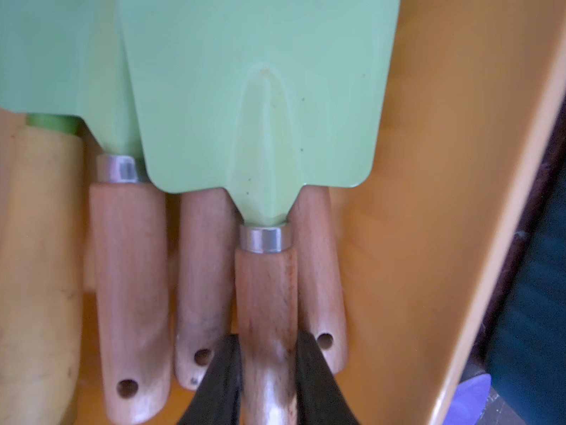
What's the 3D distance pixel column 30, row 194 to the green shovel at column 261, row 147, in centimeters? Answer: roughly 7.2 centimeters
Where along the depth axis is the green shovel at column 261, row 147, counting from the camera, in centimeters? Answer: roughly 6.9 centimeters
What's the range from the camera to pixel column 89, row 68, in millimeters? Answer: roughly 63 millimeters
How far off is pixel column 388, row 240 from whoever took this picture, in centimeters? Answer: roughly 8.5 centimeters
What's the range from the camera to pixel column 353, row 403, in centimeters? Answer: roughly 9.5 centimeters
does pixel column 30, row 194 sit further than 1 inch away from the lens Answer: yes
